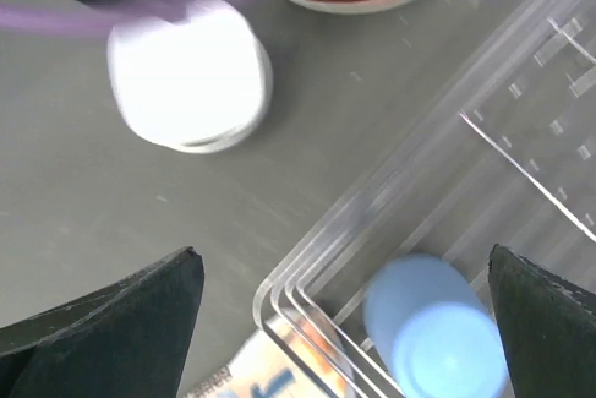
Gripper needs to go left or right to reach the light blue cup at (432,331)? Right, no doubt.
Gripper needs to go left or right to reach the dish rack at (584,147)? Right, no doubt.
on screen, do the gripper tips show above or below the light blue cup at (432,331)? The gripper tips appear above the light blue cup at (432,331) in the photo.
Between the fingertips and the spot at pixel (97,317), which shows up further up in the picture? In the picture, the fingertips appear further up.
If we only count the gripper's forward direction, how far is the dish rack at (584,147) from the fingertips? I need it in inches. 8.2 inches.
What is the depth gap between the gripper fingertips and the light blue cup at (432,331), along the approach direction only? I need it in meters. Roughly 0.025 meters ahead of the tips.
